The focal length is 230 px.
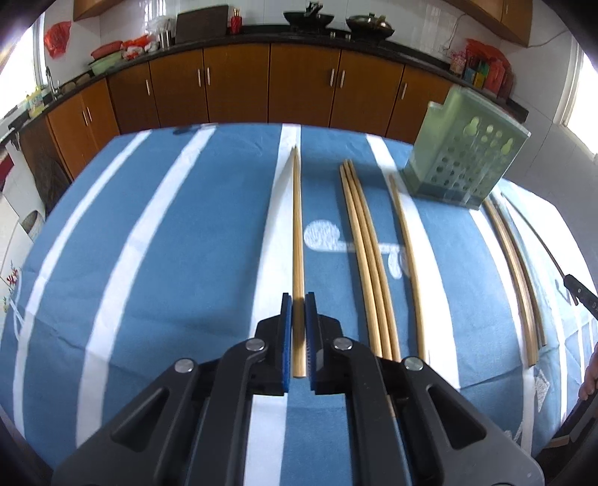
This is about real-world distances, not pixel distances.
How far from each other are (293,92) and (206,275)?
1.258 meters

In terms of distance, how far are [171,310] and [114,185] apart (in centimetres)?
20.0

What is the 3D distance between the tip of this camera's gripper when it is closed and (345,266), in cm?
6.0

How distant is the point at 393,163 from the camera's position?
281 mm

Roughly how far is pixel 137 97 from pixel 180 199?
4.861ft

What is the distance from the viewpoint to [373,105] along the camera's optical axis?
3.659 ft

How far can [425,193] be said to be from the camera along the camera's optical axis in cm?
23.6

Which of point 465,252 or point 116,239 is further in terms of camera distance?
point 465,252

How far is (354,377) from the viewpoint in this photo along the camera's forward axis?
56 millimetres

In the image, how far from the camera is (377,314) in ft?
0.488

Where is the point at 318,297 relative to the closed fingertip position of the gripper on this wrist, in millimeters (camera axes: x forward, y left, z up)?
(27, -14, -2)

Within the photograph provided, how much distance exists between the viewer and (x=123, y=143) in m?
0.279

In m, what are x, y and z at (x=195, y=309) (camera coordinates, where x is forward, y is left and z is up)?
(0.142, 0.070, -0.045)

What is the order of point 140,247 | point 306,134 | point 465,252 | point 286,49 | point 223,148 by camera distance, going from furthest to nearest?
point 286,49, point 306,134, point 223,148, point 465,252, point 140,247

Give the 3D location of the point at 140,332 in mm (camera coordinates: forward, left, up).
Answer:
(125, 111, -62)

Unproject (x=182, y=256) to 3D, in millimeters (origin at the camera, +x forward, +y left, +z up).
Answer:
(166, 92, -10)

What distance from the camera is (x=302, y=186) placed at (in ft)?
0.751

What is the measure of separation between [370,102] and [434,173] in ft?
3.879

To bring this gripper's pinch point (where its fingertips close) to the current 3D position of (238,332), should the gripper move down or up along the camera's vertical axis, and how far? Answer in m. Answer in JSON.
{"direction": "down", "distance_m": 0.022}

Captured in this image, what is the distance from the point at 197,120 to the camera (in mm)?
1176

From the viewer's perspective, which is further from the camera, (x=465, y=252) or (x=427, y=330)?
(x=465, y=252)

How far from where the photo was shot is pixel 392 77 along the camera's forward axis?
3.117ft

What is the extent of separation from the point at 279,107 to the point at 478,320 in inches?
52.83

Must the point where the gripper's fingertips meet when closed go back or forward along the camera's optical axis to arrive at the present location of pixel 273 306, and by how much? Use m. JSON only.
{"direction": "forward", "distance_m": 0.019}

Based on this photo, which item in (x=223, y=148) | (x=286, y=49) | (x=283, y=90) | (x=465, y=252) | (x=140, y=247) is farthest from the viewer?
(x=283, y=90)

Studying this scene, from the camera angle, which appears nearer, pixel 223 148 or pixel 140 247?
pixel 140 247

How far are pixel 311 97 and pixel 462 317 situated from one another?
51.07 inches
